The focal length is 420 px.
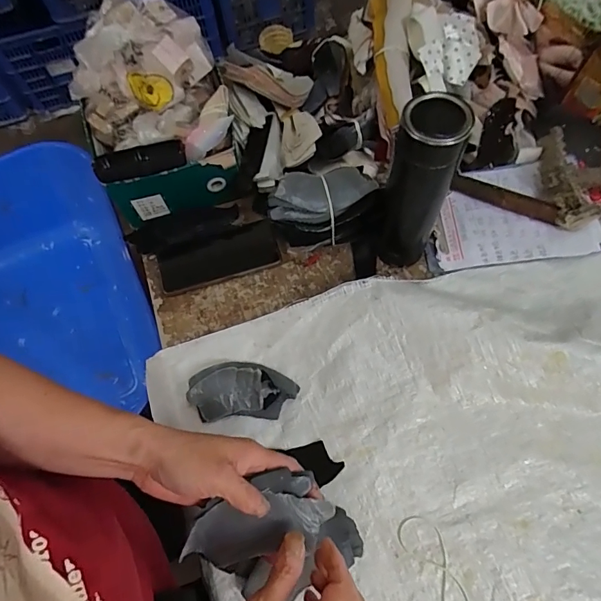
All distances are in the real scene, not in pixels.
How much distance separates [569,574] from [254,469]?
34.0cm

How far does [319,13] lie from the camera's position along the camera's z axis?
7.196 feet

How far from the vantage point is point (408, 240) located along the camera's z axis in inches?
20.59

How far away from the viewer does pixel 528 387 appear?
0.477 metres

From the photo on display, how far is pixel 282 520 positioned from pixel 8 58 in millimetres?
1871

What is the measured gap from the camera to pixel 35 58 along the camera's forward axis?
1.509 metres

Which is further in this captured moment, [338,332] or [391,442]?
[338,332]

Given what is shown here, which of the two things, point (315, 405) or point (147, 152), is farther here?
point (147, 152)

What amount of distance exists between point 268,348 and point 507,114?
45.7 centimetres

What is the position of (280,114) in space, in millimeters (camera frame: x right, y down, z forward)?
(-30, -280, 627)

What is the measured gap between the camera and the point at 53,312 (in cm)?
83.9

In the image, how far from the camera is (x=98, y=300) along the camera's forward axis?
2.813 feet

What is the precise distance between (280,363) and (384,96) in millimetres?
371

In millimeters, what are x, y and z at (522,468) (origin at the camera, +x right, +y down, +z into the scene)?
(240, 181, 450)

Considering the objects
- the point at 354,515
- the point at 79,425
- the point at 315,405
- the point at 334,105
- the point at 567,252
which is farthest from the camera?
the point at 334,105

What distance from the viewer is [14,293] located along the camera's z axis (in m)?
0.881

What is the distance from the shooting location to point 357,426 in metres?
0.476

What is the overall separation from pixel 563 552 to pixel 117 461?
0.436 m

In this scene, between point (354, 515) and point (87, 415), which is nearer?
point (87, 415)

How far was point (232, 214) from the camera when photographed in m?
0.604

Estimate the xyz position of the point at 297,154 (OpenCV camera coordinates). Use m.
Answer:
(-0.004, -0.210, 0.597)

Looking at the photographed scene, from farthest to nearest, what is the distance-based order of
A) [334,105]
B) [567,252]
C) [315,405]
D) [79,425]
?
1. [334,105]
2. [567,252]
3. [315,405]
4. [79,425]

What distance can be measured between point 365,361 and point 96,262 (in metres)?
0.658
